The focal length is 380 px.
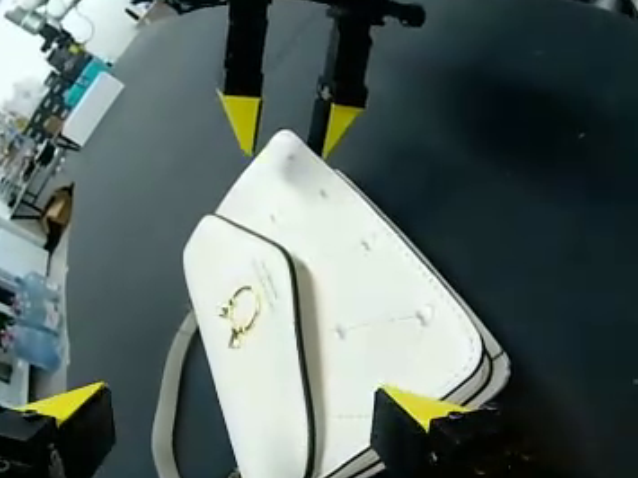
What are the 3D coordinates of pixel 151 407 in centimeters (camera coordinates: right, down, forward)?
(-14.9, 15.5, 30.0)

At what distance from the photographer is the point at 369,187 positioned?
0.890 feet

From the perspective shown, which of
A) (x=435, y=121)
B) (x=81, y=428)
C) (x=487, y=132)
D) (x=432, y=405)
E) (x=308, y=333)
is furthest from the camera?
(x=435, y=121)

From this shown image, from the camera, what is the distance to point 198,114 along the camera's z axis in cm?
55.3

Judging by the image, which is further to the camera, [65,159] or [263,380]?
[65,159]

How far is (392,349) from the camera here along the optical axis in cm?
14.0

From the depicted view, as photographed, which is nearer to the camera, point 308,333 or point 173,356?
point 308,333

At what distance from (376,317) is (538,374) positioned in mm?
89

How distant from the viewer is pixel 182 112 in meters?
0.61

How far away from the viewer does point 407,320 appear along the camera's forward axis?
0.14 metres

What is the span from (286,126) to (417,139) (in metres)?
0.16

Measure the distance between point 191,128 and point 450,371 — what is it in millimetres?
528

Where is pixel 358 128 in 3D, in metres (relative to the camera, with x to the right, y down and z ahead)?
(0.035, -0.091, 0.307)

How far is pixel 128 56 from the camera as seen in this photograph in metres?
1.78

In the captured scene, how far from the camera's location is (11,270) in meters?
3.37

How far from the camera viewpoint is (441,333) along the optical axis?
0.430 ft

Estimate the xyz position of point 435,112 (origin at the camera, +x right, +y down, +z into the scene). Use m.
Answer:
(0.089, -0.093, 0.263)

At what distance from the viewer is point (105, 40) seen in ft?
13.19

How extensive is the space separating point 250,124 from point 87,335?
0.44m

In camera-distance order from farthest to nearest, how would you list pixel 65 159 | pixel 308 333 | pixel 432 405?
pixel 65 159 > pixel 308 333 > pixel 432 405

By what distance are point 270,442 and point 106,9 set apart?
5.56 metres

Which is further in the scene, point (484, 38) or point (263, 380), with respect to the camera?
point (484, 38)

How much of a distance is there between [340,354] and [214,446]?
0.514 ft
